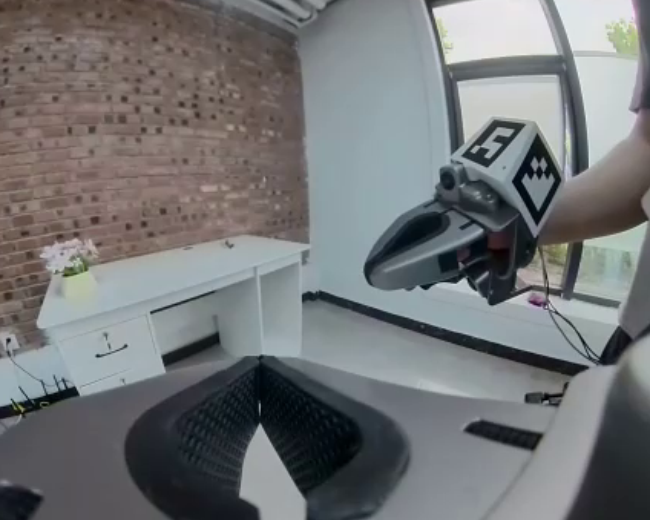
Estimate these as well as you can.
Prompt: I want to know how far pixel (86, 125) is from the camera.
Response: Somewhere near 65.0 cm.

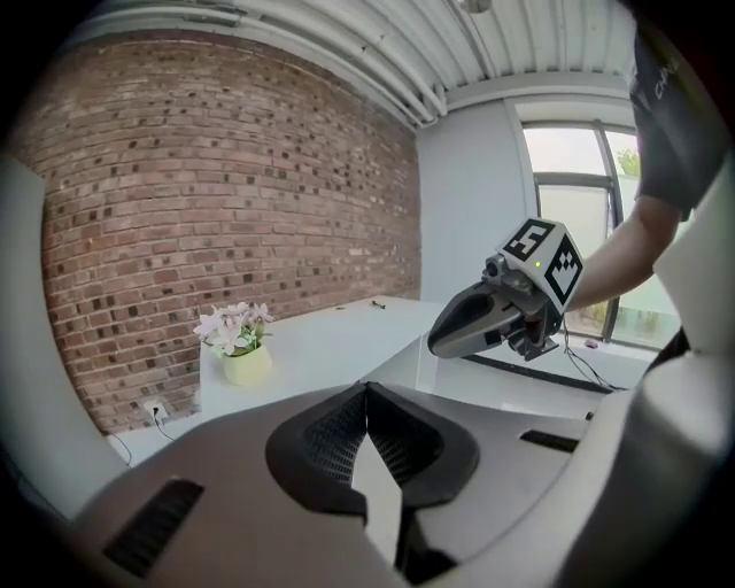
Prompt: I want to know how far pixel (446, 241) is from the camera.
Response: Somewhere near 174.8 cm.

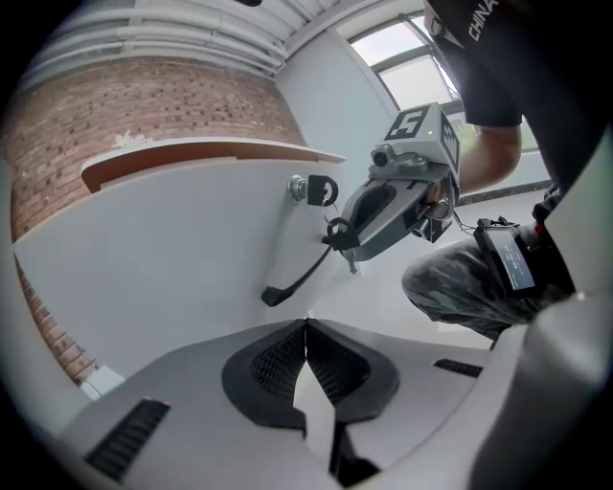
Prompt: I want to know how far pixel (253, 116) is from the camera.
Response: Somewhere near 114.2 cm.

